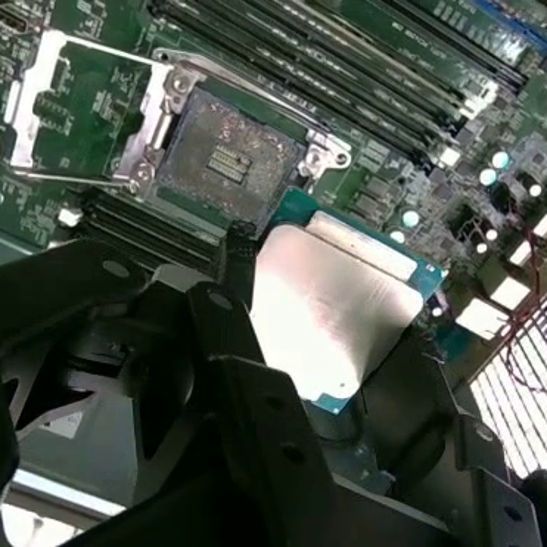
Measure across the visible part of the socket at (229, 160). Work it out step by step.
Real span ~ 4.8 cm
Endpoints: (207, 205), (251, 118)
Span in pixels = sqrt((251 - 207)**2 + (205 - 118)**2) = 97 px
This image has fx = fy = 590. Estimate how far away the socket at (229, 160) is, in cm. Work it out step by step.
Depth = focal length * real span / span in pixels = 590 * 4.8 / 97 = 29.2 cm
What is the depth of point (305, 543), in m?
0.064
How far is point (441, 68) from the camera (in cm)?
25.9
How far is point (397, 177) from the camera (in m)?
0.290
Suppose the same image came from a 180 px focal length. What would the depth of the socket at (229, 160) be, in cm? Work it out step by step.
Depth = focal length * real span / span in pixels = 180 * 4.8 / 97 = 8.9 cm
